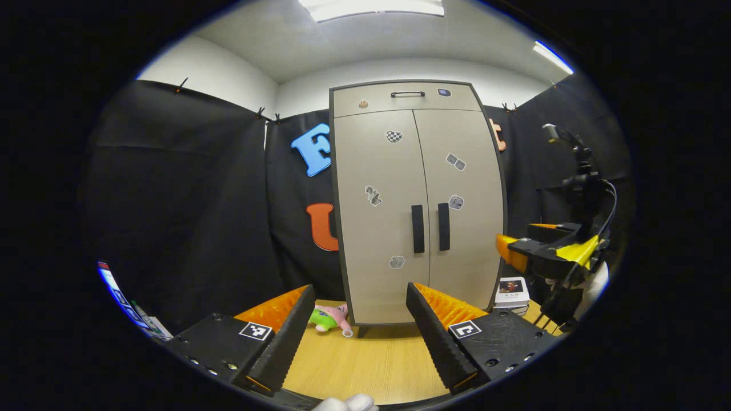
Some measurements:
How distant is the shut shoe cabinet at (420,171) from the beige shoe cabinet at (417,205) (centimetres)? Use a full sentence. The shut shoe cabinet at (420,171) lies at a distance from the beige shoe cabinet at (417,205) of about 10.9 centimetres.
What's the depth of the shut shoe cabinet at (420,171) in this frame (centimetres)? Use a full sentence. In this image, the depth of the shut shoe cabinet at (420,171) is roughly 47.6 centimetres.
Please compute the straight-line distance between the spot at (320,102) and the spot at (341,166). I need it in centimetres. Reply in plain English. Straight-line distance, the spot at (320,102) to the spot at (341,166): 118.9 centimetres.
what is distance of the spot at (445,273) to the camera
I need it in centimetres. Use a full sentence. The scene depth at the spot at (445,273) is 48.7 centimetres.
